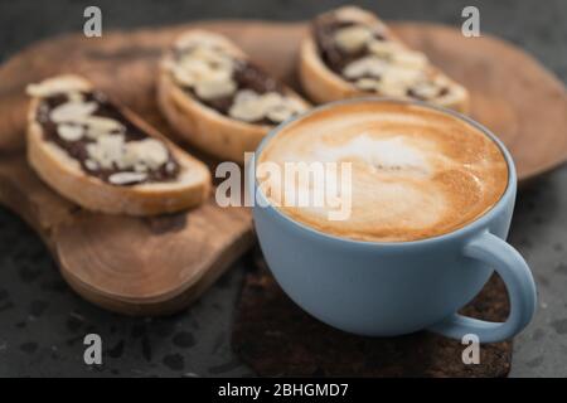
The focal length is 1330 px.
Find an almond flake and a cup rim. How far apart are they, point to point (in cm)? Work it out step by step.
Almond flake: pixel (57, 86), depth: about 67.0 cm
Cup rim: pixel (417, 242), depth: about 49.3 cm
Difference across the image: about 18.0 cm
Depth difference = 67.0 - 49.3 = 17.7 cm
Distance = sqrt(difference across the image^2 + depth difference^2) = sqrt(18.0^2 + 17.7^2) = 25.2 cm
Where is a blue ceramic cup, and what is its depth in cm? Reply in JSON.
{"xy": [398, 270], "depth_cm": 49.9}
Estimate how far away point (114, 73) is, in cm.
70.0
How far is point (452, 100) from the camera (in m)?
0.659
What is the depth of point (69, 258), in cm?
57.6
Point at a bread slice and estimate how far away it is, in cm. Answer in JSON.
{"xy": [98, 187], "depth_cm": 60.1}
